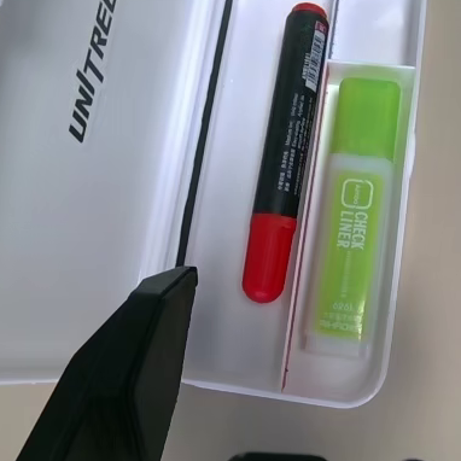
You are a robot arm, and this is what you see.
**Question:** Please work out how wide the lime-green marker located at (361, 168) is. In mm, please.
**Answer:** 24 millimetres

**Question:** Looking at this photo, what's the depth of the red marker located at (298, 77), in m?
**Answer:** 0.189 metres

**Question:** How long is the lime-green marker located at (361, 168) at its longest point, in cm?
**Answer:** 10.9 centimetres

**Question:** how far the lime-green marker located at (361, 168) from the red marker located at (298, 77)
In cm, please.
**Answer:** 4.5 centimetres

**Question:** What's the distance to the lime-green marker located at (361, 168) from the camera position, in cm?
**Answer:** 18.3 centimetres

